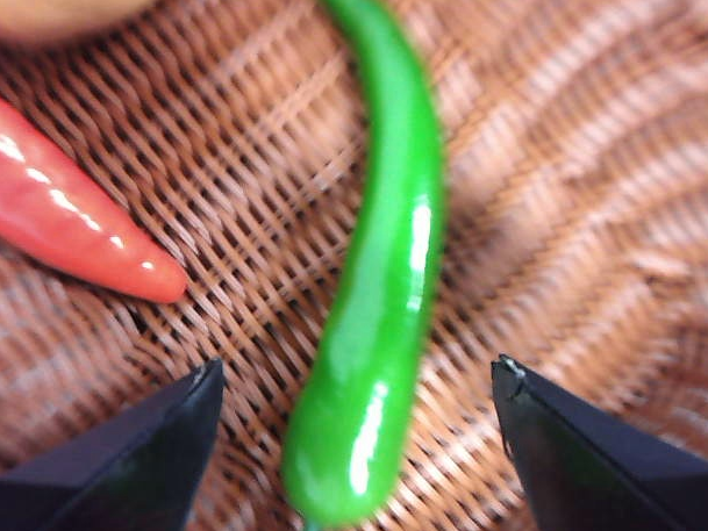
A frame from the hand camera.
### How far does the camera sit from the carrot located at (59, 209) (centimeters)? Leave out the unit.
14.6

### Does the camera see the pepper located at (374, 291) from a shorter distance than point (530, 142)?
yes

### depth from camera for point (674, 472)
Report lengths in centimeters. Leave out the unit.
7.7

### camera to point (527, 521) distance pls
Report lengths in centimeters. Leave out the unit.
16.2

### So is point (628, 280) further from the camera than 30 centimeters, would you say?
no

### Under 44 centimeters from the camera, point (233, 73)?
yes

